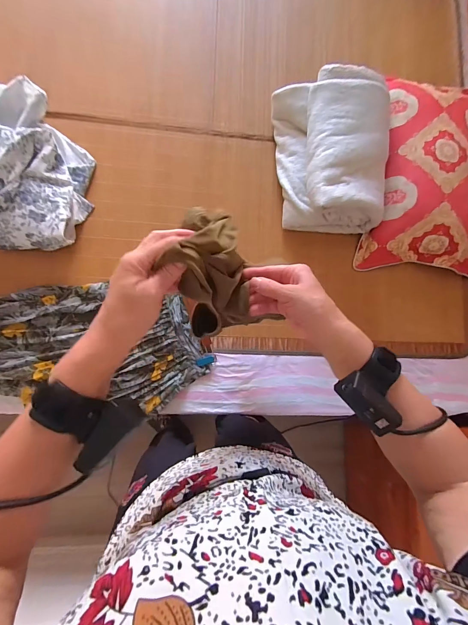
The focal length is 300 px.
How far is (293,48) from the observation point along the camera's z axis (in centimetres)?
108.9

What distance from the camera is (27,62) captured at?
0.984 metres

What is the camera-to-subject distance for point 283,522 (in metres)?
0.249

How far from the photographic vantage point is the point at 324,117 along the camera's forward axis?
0.868 meters

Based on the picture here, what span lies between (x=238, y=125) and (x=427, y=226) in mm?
697

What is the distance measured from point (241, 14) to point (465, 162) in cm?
90.8

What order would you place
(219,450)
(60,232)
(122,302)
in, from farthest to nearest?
1. (60,232)
2. (219,450)
3. (122,302)

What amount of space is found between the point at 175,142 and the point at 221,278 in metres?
0.825

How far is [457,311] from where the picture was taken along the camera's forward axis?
104.7 centimetres

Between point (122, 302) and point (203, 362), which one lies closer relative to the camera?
point (122, 302)

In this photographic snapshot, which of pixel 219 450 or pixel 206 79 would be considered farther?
pixel 206 79

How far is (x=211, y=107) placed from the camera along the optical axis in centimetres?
102.5

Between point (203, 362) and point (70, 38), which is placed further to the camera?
point (70, 38)

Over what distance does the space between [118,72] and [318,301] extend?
1127 millimetres

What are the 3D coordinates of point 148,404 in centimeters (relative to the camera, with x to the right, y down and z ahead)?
(-24.9, 26.6, 87.7)

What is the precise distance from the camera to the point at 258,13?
105.6 centimetres

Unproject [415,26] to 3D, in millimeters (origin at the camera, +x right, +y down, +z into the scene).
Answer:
(672, -1054, 1113)

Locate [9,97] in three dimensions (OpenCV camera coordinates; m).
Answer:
(-0.666, -0.637, 0.895)

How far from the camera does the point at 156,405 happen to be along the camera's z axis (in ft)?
2.888

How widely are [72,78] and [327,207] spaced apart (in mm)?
923

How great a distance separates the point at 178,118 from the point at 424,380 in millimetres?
1190

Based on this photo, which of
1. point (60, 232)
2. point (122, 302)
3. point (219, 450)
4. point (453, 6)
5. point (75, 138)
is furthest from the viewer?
point (453, 6)

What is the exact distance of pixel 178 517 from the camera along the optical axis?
28.4 centimetres
